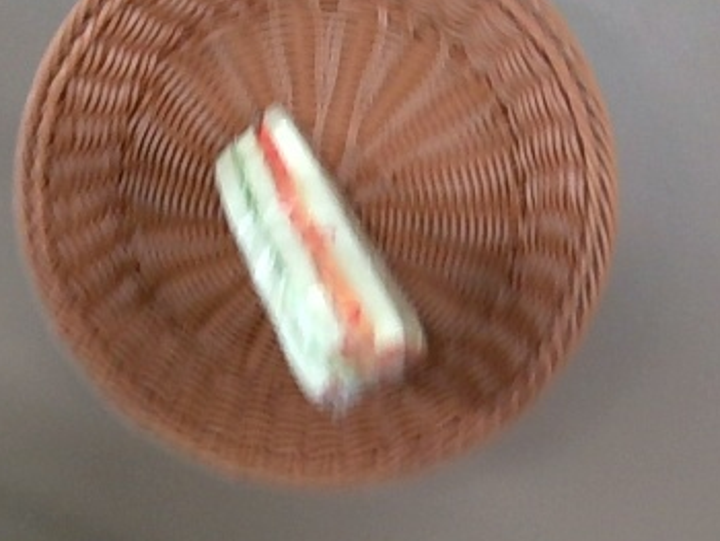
the spot at pixel column 249, row 142 or the spot at pixel column 593, row 424 in front: the spot at pixel column 249, row 142
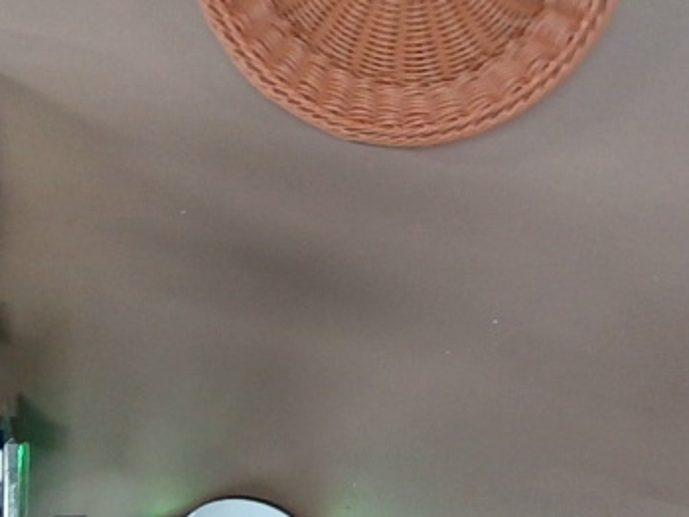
the spot at pixel column 514, row 101 or the spot at pixel column 117, row 174 in front: the spot at pixel column 514, row 101
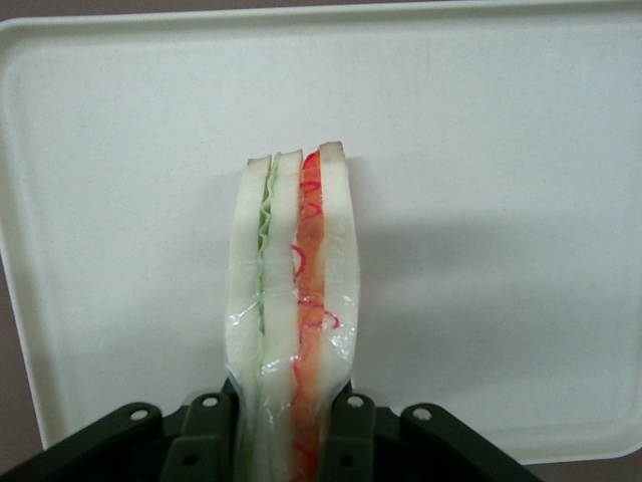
the spot at pixel column 194, row 69 or the spot at pixel column 540, row 351 in front: the spot at pixel column 194, row 69
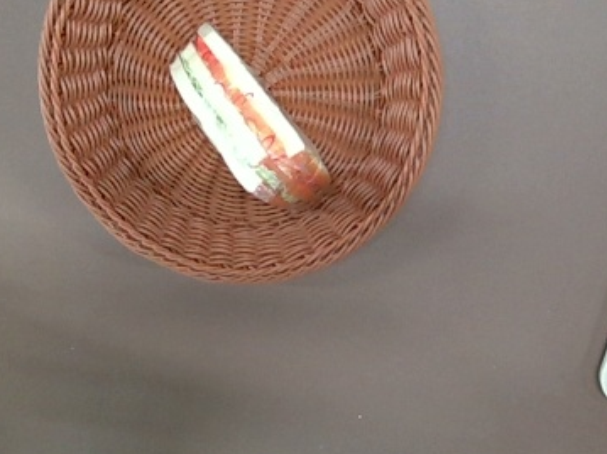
the spot at pixel column 318, row 389 or the spot at pixel column 225, row 49 in front: the spot at pixel column 225, row 49
